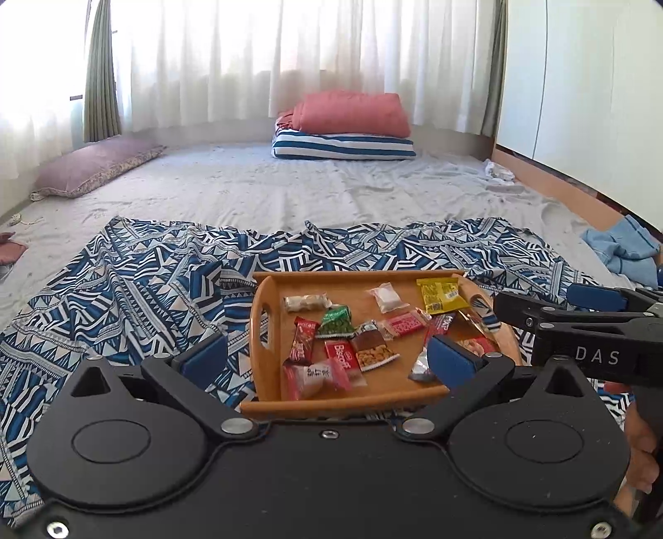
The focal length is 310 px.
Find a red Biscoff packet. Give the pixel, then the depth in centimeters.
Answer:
(344,357), 36.5 centimeters

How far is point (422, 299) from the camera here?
0.48 m

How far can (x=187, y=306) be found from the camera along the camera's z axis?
1.407 feet

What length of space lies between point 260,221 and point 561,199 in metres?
1.24

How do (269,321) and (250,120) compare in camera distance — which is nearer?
(269,321)

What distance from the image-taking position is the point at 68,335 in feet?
1.12

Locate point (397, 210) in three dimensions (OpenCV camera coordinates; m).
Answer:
(0.187, -0.139, 0.834)

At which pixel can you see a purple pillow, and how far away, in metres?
(95,166), 0.999 metres

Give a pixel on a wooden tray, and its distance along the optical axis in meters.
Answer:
[265, 299], 0.426 meters

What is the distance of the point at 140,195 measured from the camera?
86.8 centimetres

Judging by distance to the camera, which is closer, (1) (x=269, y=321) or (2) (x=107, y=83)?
(1) (x=269, y=321)

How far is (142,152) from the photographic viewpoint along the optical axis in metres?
1.23

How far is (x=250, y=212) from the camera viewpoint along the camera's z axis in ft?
2.51

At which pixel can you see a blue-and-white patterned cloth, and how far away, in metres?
(137, 286), 0.463 metres

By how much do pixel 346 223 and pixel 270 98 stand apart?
111.2 cm

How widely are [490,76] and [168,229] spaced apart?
6.182 ft

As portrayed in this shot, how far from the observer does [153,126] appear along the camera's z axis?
1.40m

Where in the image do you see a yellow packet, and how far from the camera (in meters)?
(439, 294), 0.478 meters

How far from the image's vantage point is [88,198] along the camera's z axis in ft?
2.82

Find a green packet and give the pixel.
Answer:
(337,321)

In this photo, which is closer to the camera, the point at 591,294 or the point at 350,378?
the point at 591,294

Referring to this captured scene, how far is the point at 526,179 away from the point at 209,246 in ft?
4.71

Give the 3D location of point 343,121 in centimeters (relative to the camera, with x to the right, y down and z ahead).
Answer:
(6.0, -61.5, 126.8)
